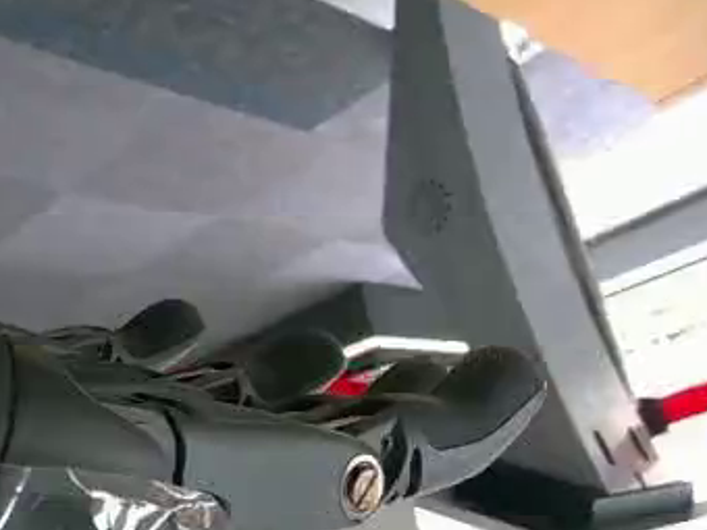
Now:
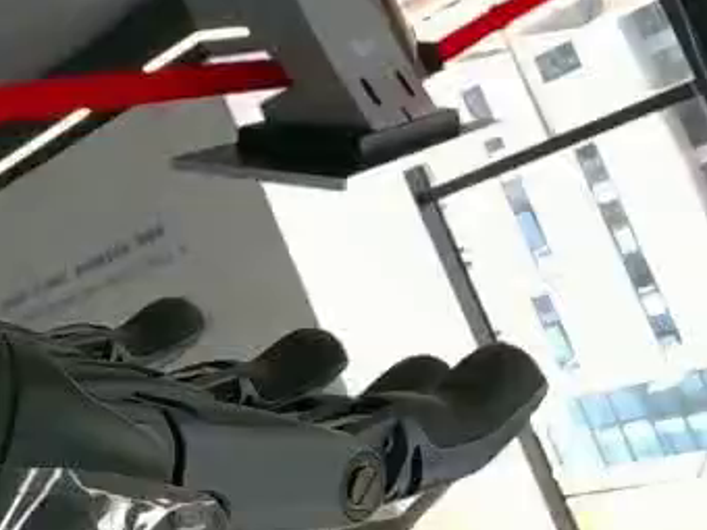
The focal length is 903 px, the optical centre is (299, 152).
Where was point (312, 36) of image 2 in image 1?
[546, 376]
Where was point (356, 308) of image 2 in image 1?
out of view
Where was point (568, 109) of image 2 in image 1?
out of view
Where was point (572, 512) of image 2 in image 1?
out of view
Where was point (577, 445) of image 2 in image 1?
out of view
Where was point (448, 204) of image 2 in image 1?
out of view
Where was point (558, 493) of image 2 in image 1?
out of view
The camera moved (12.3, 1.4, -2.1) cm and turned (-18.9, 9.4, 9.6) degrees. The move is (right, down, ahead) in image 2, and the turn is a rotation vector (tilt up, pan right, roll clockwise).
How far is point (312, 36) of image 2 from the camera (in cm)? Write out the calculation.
Same point in image 1: (546, 376)
Lens distortion: small
Corrected for the turn = (546, 376) rotated by (18.9, -9.4, -9.6) degrees = (396, 42)
Disparity in x = 396 − 312 = 84 px
Pixels from centre = 396 − 299 = 97 px
Depth = (focal length × move right − pixels from centre × move ahead) / disparity = (903 × 12.3 − 97 × (-2.1)) / 84 = (11106.9 − (-203.7)) / 84 = 11310.6 / 84 = 134.7 cm
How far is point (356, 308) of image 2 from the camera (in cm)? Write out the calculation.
Same point in image 1: out of view, so can't triangulate
Depth by eye ≈ 356.5 cm
